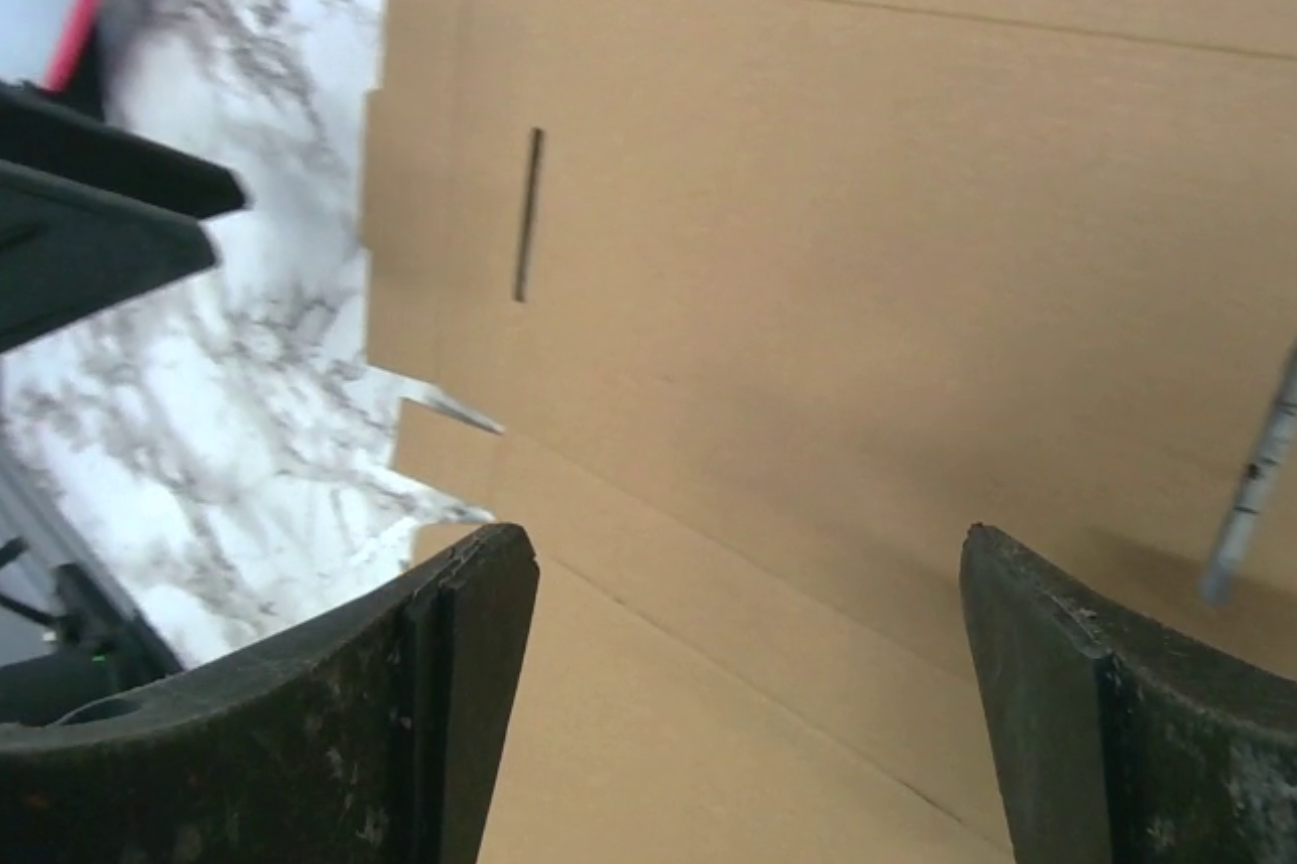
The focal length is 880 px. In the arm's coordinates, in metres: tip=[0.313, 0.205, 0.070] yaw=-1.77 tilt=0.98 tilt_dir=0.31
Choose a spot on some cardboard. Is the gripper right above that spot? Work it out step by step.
Cardboard: pixel (867, 264)
Where the gripper would land: (898, 503)
Error right in the picture ≈ -0.007 m
Error up in the picture ≈ 0.053 m
Picture right, in the arm's axes = (cos(yaw), sin(yaw)) = (cos(-1.77), sin(-1.77)) = (-0.198, -0.980)
Picture up, in the arm's axes = (-sin(yaw), cos(yaw)) = (0.980, -0.198)
Move = error right * picture right + error up * picture up = -0.007 * (-0.198, -0.980) + 0.053 * (0.980, -0.198) = (0.053, -0.004) m
New position = tip + move = (0.313, 0.205) + (0.053, -0.004) = (0.366, 0.201) m
Distance to move = sqrt(0.053^2 + (-0.004)^2) = 0.053 m
Lined up (within 0.02 m)? 0.053 >= 0.02, so no
